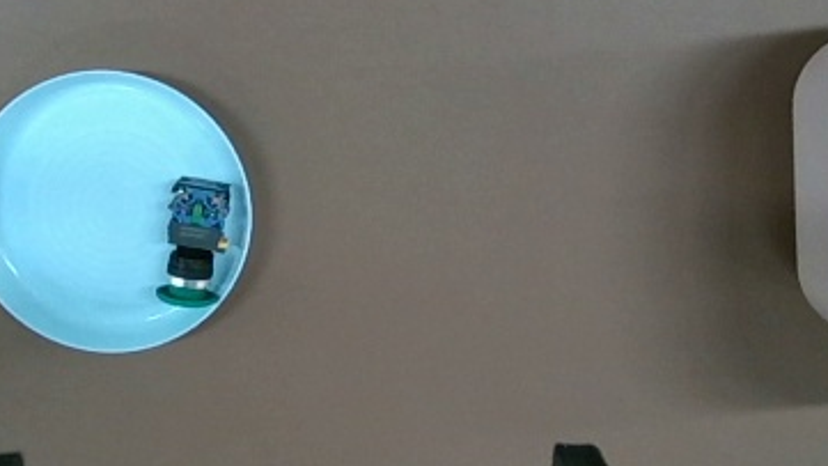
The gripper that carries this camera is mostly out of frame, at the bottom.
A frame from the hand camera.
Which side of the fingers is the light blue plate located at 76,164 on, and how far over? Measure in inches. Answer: 7 in left.
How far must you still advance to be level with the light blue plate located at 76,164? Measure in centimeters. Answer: 42 cm.
